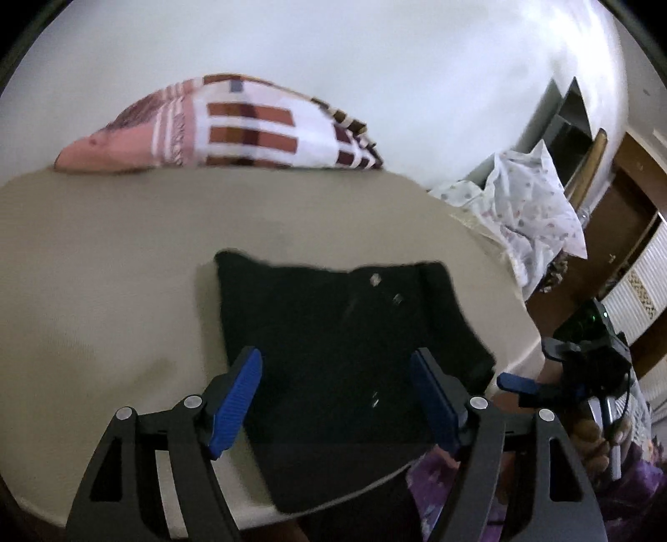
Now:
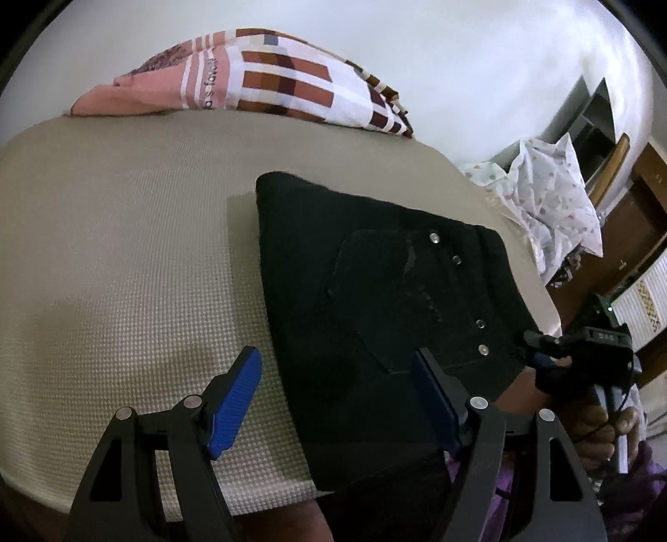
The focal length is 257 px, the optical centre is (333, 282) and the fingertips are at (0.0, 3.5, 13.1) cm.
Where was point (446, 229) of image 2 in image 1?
[388, 272]
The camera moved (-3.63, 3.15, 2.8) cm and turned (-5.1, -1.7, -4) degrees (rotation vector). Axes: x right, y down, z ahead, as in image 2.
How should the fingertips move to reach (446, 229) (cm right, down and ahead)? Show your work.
Same point in image 1: (388, 272)
Lens distortion: too large to triangulate
Estimated depth: about 23.3 cm
Right of the camera: about 11.2 cm
Down from the camera: about -5.3 cm
Offset = (right, down, depth) - fingertips = (11.2, -5.3, 23.3) - (0.0, 3.5, 13.1) = (11.2, -8.8, 10.2) cm
Between the fingers? no
